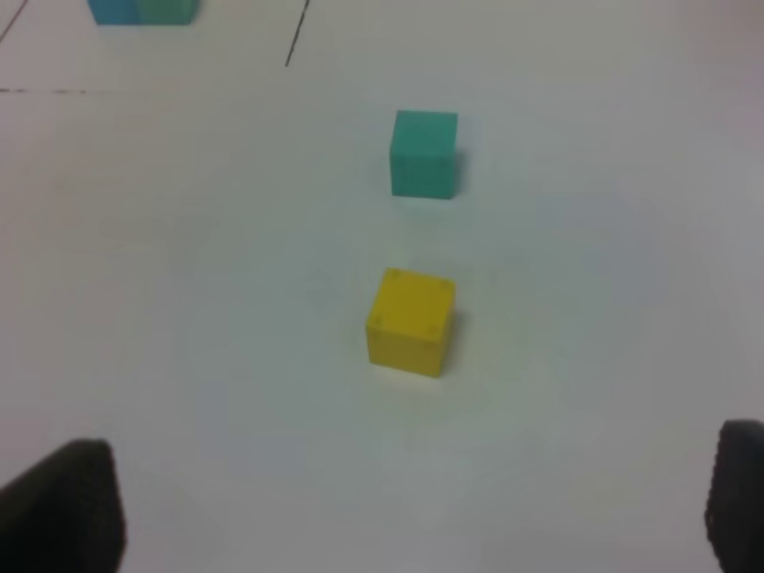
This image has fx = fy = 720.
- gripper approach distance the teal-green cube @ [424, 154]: 0.358 m
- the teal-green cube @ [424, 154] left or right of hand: right
